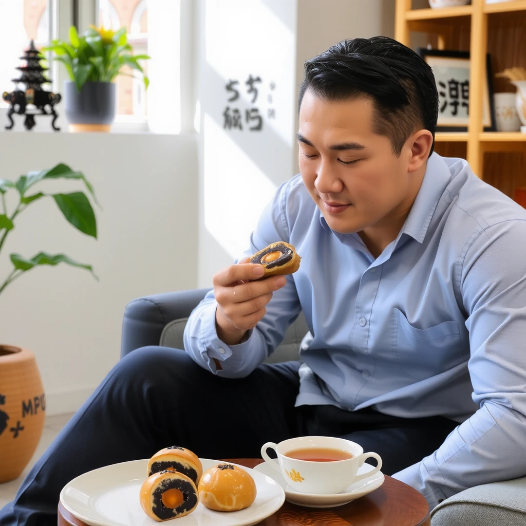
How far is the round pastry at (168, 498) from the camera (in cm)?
144.4
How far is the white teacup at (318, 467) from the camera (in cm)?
150.1
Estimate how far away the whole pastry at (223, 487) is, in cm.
146.3
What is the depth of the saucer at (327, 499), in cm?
150.6
